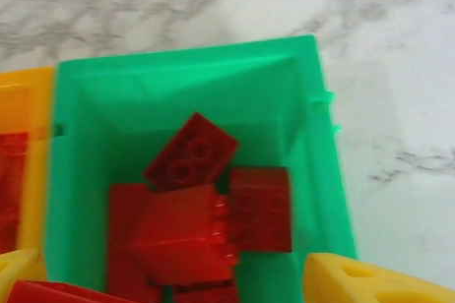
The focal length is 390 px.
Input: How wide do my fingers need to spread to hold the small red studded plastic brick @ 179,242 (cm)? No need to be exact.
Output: ~4 cm.
